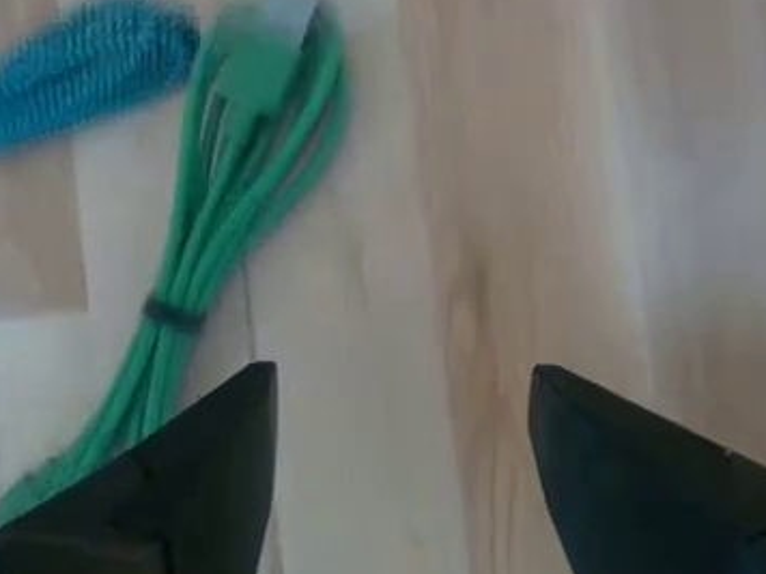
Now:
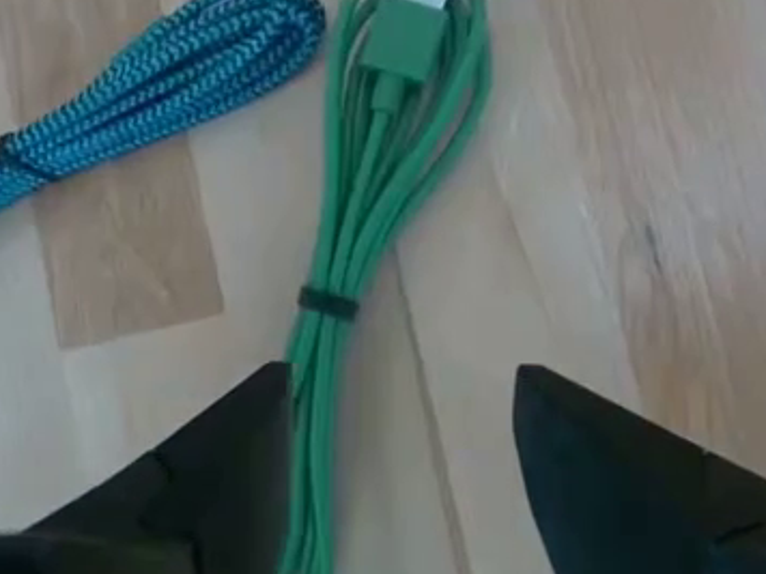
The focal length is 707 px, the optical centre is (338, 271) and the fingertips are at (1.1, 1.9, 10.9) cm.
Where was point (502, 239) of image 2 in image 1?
[342, 267]
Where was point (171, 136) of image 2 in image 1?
[53, 138]
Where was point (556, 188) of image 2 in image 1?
[396, 220]
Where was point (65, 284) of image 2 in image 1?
out of view
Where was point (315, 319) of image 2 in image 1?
[152, 331]
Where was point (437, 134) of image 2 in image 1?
[288, 162]
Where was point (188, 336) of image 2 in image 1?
[55, 329]
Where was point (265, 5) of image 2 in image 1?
[139, 31]
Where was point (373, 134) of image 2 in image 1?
[222, 161]
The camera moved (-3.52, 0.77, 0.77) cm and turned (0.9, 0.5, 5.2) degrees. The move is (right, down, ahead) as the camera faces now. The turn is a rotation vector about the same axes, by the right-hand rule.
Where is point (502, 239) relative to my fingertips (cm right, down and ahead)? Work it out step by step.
Match in image 1: (342, 267)
Lens distortion: small
With the camera's turn undone = (342, 267) rotated by (-0.9, -0.5, -5.2) degrees = (336, 278)
Parallax in x = 336 - 502 = -166 px
Pixels from centre = 336 - 338 = -2 px
Depth = (focal length * move right - pixels from centre * move ahead) / parallax = (707 * (-3.52) - (-2) * 0.77) / (-166) = (-2488.64 - (-1.54)) / (-166) = -2487.1 / (-166) = 15.0 cm
Right of the camera = (x - centre x) * depth / focal length = (502 - 338) * 15.0 / 707 = 3.5 cm
Down from the camera = (y - centre y) * depth / focal length = (239 - 271) * 15.0 / 707 = -0.7 cm
From the fingertips = (right, down, depth) - fingertips = (3.5, -0.7, 15.0) - (1.1, 1.9, 10.9) = (2.4, -2.6, 4.1) cm
If I closed now, would that point be between the fingertips? no
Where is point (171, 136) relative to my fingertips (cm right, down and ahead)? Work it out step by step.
Match in image 1: (53, 138)
Lens distortion: small
With the camera's turn undone = (53, 138) rotated by (-0.9, -0.5, -5.2) degrees = (36, 176)
Parallax in x = 36 - 171 = -135 px
Pixels from centre = 36 - 338 = -302 px
Depth = (focal length * move right - pixels from centre * move ahead) / parallax = (707 * (-3.52) - (-302) * 0.77) / (-135) = (-2488.64 - (-232.54)) / (-135) = -2256.1 / (-135) = 16.7 cm
Right of the camera = (x - centre x) * depth / focal length = (171 - 338) * 16.7 / 707 = -3.9 cm
Down from the camera = (y - centre y) * depth / focal length = (136 - 271) * 16.7 / 707 = -3.2 cm
From the fingertips = (right, down, depth) - fingertips = (-3.9, -3.2, 16.7) - (1.1, 1.9, 10.9) = (-5.0, -5.1, 5.8) cm
If I closed now, would that point be between the fingertips? no
